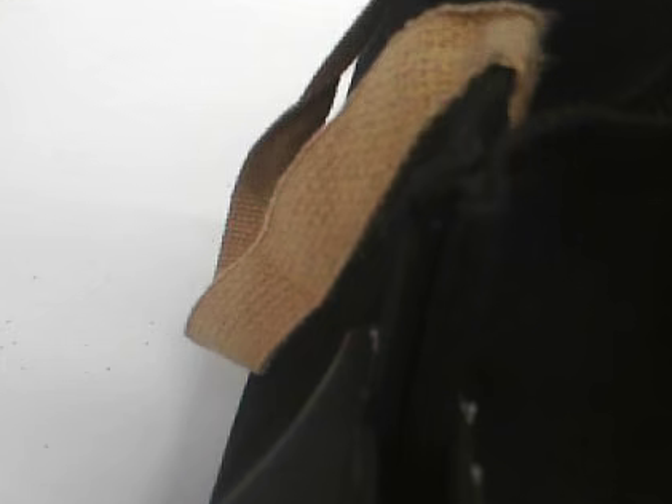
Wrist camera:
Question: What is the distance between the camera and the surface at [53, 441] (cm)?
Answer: About 26.0 cm.

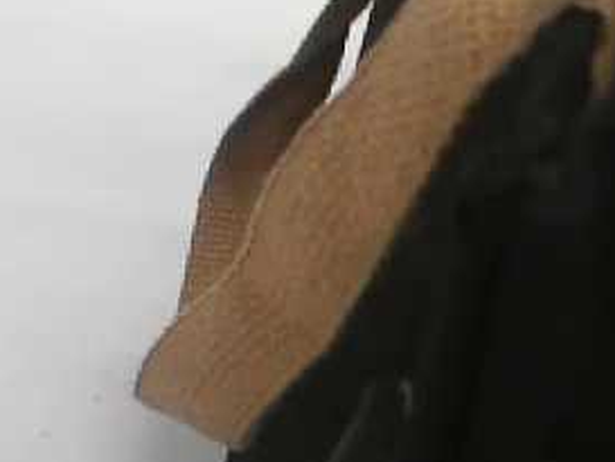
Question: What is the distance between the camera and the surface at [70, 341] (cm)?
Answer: About 31.5 cm.

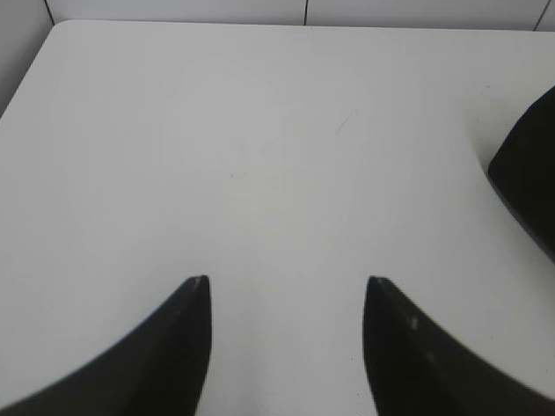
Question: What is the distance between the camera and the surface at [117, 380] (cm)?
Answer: About 7.2 cm.

